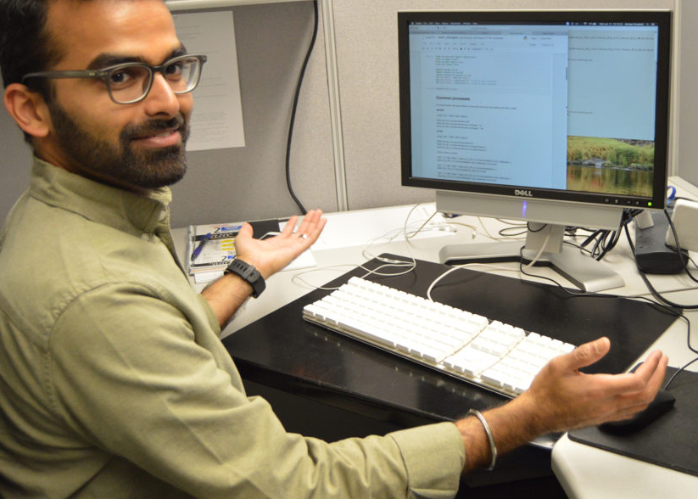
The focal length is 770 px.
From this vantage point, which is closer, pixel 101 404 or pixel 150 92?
pixel 101 404

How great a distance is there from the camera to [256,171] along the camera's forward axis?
163 centimetres

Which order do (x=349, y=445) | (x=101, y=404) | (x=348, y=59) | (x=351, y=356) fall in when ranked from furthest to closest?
(x=348, y=59) → (x=351, y=356) → (x=349, y=445) → (x=101, y=404)

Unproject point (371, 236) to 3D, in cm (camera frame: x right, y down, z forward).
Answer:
(4, -3, 151)

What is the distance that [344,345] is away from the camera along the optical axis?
1.08m

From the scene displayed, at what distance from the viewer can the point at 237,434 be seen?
0.75 m

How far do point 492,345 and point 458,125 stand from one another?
1.49 ft

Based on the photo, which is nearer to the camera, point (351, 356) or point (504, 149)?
point (351, 356)

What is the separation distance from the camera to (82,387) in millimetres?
711

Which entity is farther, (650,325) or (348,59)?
(348,59)

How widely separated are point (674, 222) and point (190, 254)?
2.84 feet

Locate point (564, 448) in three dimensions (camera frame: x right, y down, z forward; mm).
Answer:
(233, 215, 840)

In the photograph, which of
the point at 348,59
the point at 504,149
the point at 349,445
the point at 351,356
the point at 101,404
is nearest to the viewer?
the point at 101,404

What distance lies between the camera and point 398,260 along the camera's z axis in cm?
136

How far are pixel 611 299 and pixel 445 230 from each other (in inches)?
16.4

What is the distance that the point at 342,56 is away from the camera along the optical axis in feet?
5.14

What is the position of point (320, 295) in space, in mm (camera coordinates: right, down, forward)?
(-47, 75, 1238)

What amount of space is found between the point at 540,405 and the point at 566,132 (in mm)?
539

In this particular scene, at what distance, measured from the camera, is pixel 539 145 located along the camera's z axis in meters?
1.25

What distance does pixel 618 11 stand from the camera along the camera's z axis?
3.66 ft

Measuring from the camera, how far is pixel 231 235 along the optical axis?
1537mm

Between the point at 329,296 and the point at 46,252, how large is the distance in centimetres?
50

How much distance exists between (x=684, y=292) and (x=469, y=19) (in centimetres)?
54
